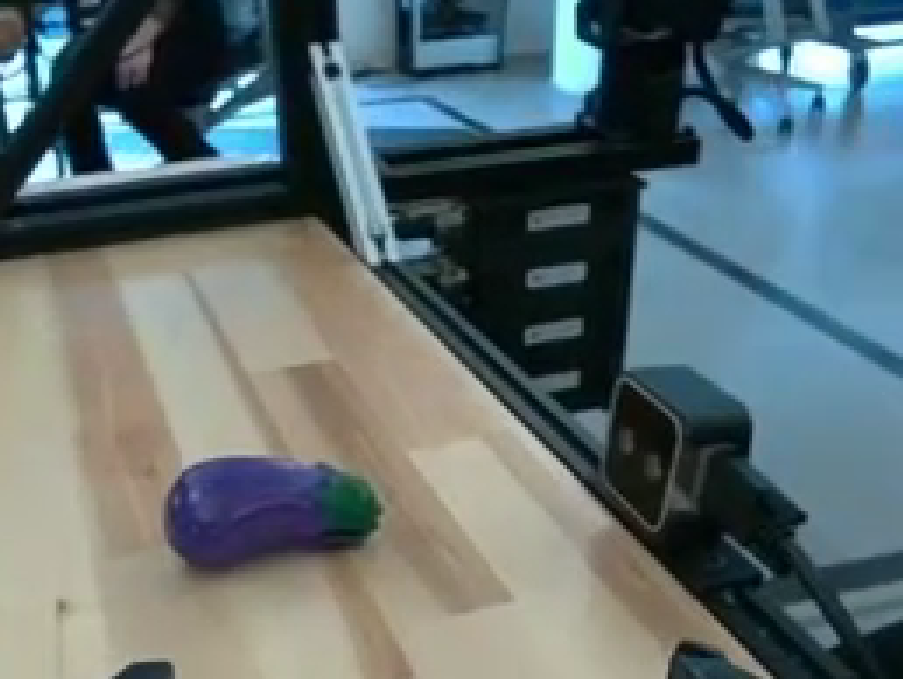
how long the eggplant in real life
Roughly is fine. I make the eggplant about 0.07 m.
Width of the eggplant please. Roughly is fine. 0.03 m
